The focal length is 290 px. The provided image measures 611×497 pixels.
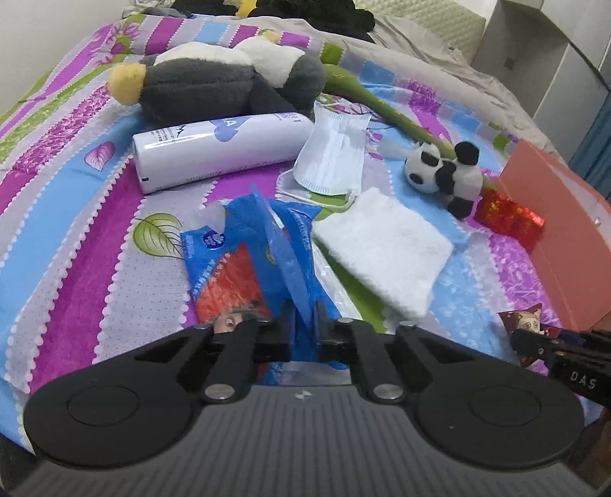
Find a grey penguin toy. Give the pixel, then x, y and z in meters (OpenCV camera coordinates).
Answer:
[213, 80], at (-0.101, -0.175, 0.269)

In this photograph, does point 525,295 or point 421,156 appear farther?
point 421,156

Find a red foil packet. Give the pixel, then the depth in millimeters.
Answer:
(509, 220), 322 millimeters

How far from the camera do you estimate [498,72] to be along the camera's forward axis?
1.55 m

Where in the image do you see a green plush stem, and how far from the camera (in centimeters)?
(366, 99), 48.6 centimeters

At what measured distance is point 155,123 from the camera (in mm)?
292

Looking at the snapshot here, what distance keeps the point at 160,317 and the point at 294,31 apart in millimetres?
660

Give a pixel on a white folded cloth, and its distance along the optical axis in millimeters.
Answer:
(382, 245), 248 millimeters

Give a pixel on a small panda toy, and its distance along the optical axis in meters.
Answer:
(446, 172), 0.315 meters

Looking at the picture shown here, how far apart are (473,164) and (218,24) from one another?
0.63 meters

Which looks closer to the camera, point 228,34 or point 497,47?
point 228,34

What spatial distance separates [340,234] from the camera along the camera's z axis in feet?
0.78

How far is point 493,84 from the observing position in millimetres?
951

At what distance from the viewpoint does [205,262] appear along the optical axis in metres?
0.19

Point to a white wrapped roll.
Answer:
[217, 149]

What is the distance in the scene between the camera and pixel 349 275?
8.82 inches

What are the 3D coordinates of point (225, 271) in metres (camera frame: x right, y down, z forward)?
(-0.052, 0.020, 0.181)

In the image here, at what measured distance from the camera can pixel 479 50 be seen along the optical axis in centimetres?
145.3

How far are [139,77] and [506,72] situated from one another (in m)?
2.49

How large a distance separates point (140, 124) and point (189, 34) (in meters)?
0.38

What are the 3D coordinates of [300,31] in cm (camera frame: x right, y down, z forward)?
(-1.1, -49.5, 54.7)

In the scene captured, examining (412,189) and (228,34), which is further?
(228,34)

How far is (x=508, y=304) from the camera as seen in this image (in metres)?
0.25
